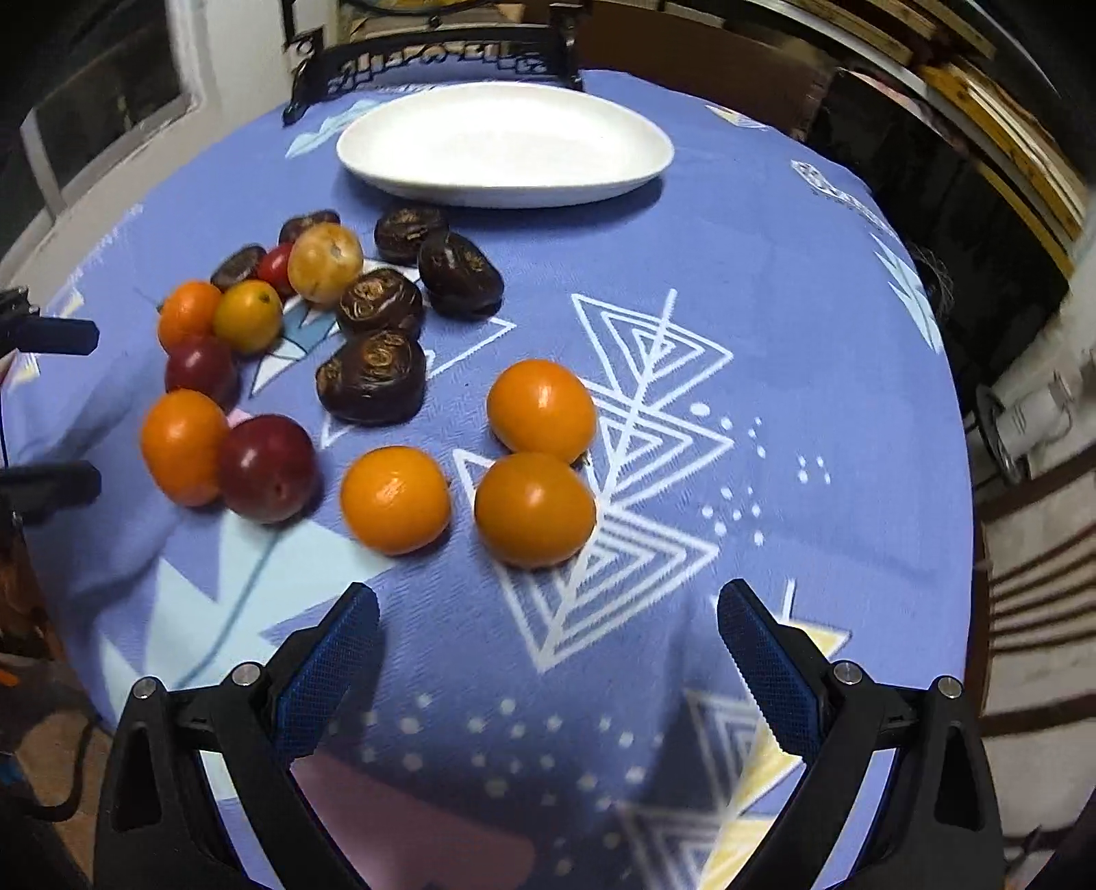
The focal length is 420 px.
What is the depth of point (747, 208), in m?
0.266
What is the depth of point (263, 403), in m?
0.158
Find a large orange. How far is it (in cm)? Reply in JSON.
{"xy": [538, 406], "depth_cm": 13.9}
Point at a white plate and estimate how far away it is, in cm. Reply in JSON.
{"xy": [470, 143], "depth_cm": 26.4}
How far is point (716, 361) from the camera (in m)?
0.191
